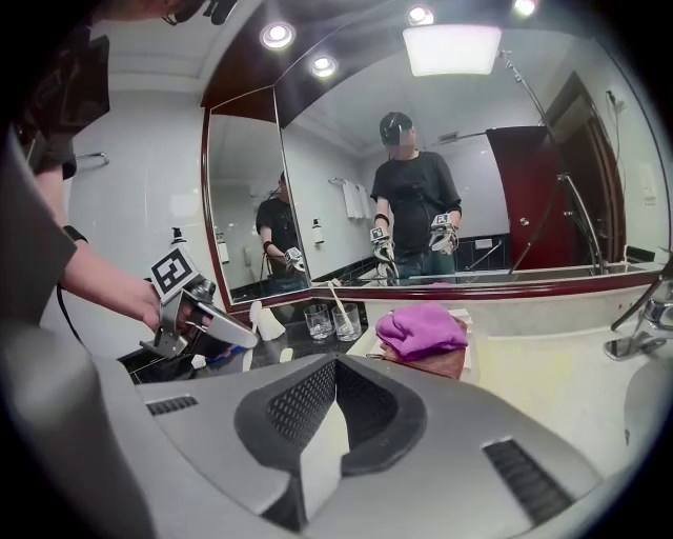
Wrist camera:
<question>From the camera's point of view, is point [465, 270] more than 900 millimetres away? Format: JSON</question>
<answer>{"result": true}</answer>
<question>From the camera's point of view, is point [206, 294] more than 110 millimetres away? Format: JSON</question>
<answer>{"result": true}</answer>
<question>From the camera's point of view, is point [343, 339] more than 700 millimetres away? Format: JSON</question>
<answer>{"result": false}</answer>
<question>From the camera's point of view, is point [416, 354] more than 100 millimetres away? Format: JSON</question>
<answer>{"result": true}</answer>
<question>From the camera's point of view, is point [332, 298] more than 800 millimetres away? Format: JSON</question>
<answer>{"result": false}</answer>
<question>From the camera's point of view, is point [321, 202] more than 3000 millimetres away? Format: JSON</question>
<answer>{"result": false}</answer>
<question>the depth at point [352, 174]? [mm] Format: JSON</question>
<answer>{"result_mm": 1533}</answer>
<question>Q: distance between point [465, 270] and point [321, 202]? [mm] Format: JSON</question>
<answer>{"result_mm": 2212}</answer>
